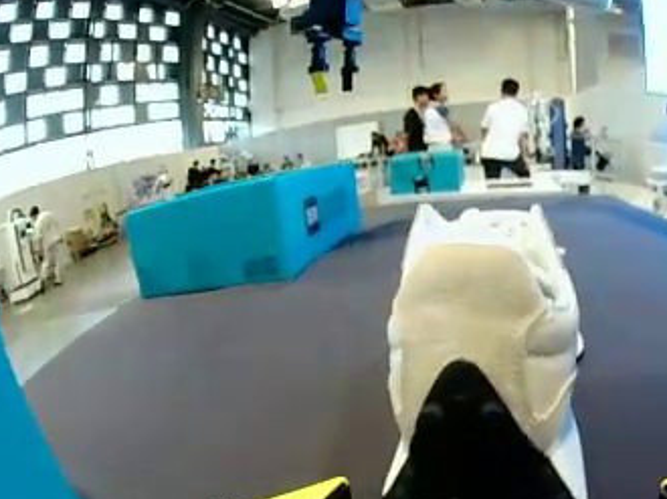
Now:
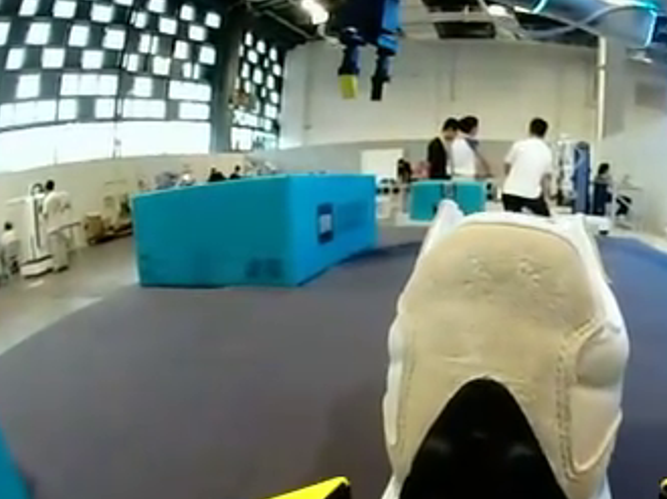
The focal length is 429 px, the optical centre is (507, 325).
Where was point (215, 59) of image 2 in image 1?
[178, 57]
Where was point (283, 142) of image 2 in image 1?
[257, 129]
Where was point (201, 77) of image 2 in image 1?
[166, 77]
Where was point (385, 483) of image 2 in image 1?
[396, 444]
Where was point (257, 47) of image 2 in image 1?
[220, 38]
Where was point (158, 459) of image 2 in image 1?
[198, 455]
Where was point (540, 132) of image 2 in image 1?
[513, 92]
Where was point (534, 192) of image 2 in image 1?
[513, 154]
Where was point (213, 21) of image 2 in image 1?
[172, 19]
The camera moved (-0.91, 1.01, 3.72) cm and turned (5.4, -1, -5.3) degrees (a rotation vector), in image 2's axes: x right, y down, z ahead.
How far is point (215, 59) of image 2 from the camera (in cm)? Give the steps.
Match in image 1: (178, 57)
Lens distortion: too large to triangulate
Estimated depth: about 458.1 cm
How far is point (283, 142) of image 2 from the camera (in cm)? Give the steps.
Match in image 1: (257, 129)
Lens distortion: too large to triangulate
Estimated depth: about 593.6 cm
